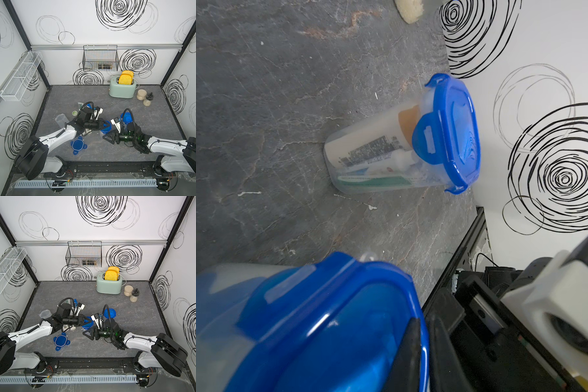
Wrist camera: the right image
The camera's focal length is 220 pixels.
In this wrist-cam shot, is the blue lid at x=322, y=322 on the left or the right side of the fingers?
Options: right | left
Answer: left
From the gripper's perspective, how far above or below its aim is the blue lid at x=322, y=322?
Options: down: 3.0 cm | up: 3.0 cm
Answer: up: 3.0 cm
